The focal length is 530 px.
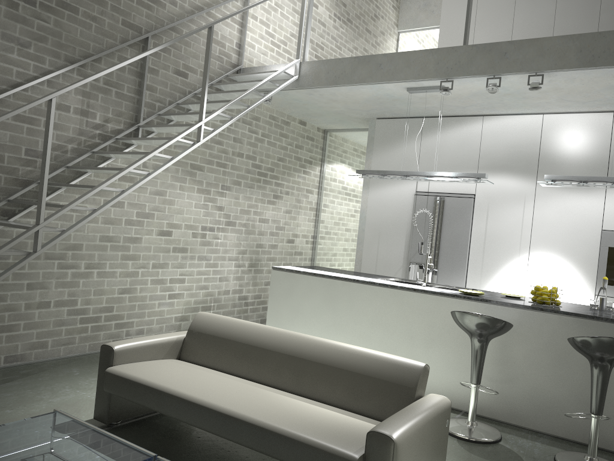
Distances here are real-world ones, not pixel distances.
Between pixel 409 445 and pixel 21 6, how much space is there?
172 inches

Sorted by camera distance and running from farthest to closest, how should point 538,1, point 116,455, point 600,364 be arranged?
1. point 538,1
2. point 600,364
3. point 116,455

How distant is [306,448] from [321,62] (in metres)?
4.47

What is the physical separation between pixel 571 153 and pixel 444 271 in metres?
1.94

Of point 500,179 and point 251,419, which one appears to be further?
point 500,179

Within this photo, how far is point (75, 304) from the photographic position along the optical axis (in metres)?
4.97

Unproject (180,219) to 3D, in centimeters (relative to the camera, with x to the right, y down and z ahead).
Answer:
(-142, -12, 598)

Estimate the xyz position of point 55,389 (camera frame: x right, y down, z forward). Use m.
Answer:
(-1.92, 1.21, 4.06)

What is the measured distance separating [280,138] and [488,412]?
14.8ft

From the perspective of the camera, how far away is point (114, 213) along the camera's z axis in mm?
5244

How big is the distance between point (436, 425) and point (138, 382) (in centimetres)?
173

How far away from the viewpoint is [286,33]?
7.33 metres

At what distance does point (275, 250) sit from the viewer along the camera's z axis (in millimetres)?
7555

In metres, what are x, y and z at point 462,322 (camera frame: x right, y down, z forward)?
(1.15, 0.68, 3.94)

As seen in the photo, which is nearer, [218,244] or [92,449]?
[92,449]

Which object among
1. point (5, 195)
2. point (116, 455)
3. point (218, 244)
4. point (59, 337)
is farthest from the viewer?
point (218, 244)

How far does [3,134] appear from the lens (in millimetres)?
4291

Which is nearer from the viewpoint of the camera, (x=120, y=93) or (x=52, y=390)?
(x=52, y=390)

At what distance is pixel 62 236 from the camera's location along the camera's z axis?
3802mm

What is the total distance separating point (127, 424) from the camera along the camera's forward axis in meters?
3.53

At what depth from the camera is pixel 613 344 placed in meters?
3.36

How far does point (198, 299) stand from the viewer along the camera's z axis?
6.34m

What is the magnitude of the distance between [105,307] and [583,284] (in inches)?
197
